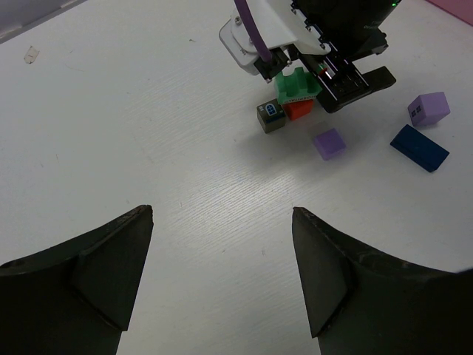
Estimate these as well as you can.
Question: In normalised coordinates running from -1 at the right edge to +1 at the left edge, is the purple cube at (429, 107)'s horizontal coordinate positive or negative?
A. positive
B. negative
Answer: B.

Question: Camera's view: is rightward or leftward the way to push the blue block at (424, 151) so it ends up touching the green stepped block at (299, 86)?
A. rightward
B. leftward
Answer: B.

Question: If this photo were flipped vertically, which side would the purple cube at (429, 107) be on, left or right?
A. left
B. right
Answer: B.

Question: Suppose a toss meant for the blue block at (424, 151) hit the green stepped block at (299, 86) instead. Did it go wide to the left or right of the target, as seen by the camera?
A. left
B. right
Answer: A.

